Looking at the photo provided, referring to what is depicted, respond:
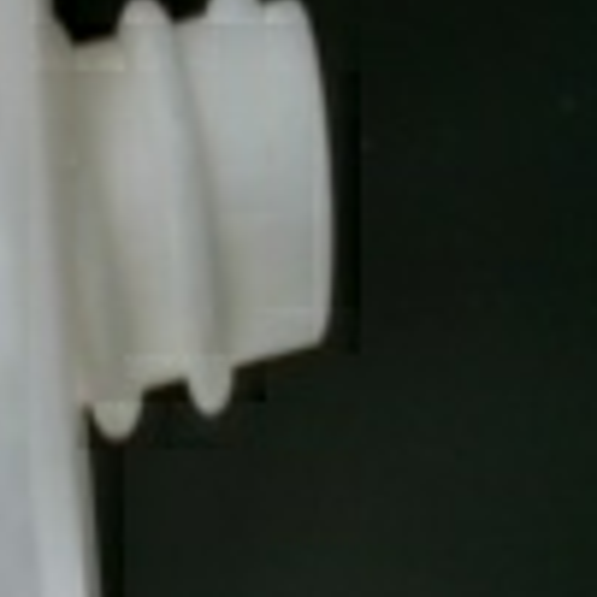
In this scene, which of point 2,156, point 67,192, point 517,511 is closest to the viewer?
point 67,192

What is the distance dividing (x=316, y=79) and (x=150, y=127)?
1.6 centimetres

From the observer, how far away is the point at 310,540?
0.446ft

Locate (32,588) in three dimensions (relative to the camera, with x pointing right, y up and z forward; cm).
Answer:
(-3.7, -2.3, 12.6)

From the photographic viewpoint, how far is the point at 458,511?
0.141 m

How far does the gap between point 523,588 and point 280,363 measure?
43 mm

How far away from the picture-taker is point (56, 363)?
3.13 inches

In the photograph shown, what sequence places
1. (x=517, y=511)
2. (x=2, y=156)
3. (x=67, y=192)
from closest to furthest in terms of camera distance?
(x=67, y=192), (x=2, y=156), (x=517, y=511)

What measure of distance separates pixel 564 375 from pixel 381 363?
1.09 inches

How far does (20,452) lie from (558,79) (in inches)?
3.12

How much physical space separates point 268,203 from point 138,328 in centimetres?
1.4

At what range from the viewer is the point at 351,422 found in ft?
0.442

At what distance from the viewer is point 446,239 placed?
0.441 ft

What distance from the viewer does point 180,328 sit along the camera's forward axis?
88mm

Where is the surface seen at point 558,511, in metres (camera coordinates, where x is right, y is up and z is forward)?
(0.038, -0.018, 0.145)

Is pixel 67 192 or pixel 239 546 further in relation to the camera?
pixel 239 546

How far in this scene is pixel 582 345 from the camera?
142 millimetres

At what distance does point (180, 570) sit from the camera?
131mm

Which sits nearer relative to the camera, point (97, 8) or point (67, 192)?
point (67, 192)

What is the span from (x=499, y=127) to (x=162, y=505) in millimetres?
55

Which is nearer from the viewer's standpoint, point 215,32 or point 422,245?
point 215,32

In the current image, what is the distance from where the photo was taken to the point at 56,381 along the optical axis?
0.080 metres

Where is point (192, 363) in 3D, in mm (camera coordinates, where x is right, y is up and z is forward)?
(-10, -4, 90)
